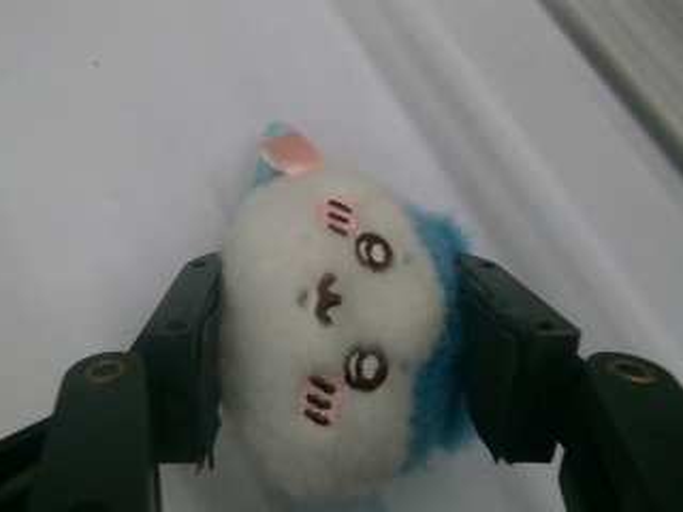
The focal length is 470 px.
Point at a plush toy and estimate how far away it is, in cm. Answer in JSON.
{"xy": [340, 333], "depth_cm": 6.6}
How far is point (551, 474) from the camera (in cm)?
10.2
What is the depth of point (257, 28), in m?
0.147
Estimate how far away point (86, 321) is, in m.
0.112
